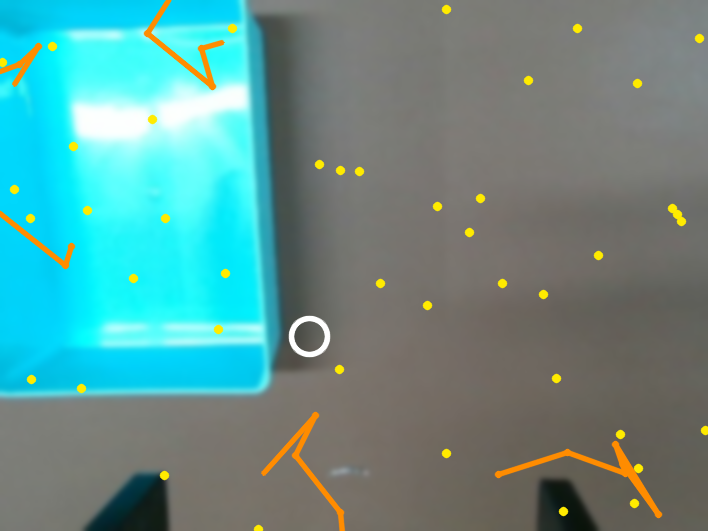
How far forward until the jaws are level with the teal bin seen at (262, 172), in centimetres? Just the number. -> 38.0
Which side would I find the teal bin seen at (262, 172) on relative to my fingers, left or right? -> left
